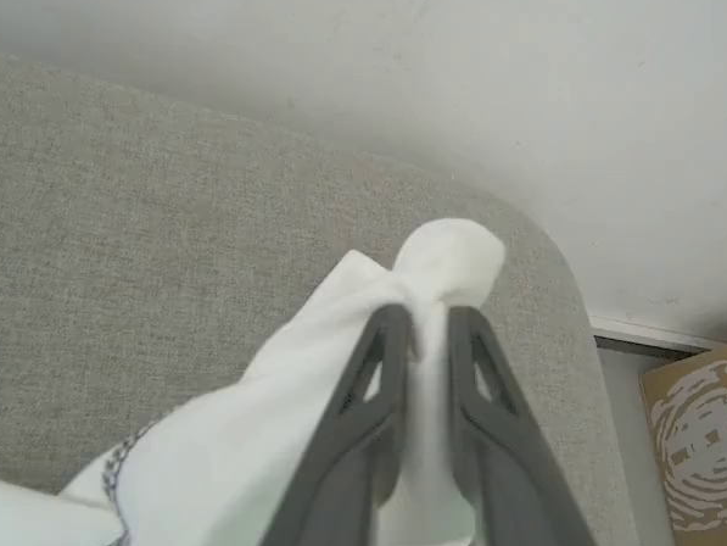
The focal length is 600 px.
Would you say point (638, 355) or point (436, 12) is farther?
point (638, 355)

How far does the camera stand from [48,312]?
213mm

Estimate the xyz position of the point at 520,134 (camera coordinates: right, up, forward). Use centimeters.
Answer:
(11.1, 9.9, 42.1)

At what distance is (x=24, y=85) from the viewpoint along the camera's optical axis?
0.830 ft

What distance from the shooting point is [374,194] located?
0.313 meters

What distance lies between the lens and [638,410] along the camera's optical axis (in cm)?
81.3

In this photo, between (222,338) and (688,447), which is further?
(688,447)

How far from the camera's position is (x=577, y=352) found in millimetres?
335

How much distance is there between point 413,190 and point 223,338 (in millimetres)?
139

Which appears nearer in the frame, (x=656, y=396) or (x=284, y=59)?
(x=284, y=59)

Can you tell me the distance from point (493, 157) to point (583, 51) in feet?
0.370

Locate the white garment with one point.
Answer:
(224, 503)

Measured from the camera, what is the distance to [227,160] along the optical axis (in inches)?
10.97

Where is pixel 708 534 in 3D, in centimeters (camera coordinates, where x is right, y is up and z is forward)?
(41.7, -32.0, 70.3)

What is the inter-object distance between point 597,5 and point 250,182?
215 millimetres

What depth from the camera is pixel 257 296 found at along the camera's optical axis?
0.825 feet

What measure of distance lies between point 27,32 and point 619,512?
40.7cm

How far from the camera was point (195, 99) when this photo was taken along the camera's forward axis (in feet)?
1.284
